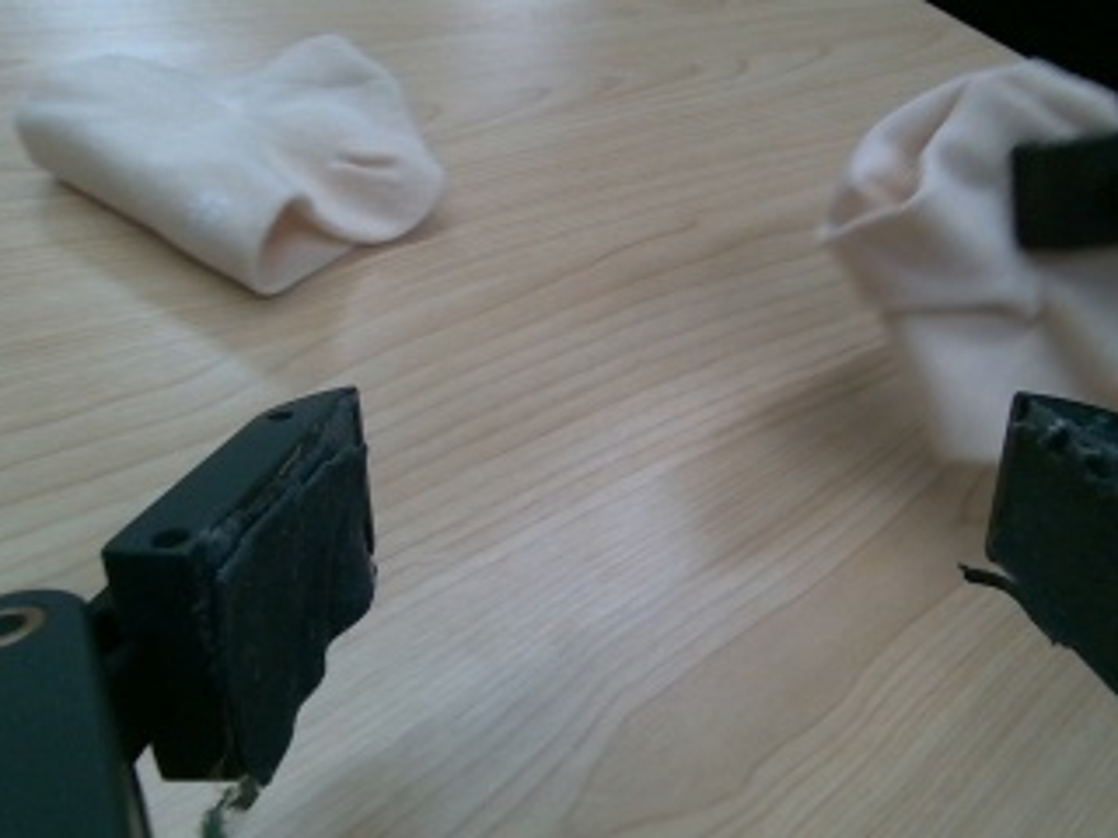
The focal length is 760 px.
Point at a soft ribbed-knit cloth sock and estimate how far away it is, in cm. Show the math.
Pixel: (267, 165)
Opposite edges: (76, 186), (428, 153)
Size in the image = √((428 − 76)² + (186 − 153)²) = 354 px
Actual size ≈ 9.2 cm
Distance = focal length × actual size ÷ size in the image = 760 × 9.2 ÷ 354 = 19.8 cm
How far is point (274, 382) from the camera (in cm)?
17.9
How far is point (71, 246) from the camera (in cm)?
19.3
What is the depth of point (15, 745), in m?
0.049
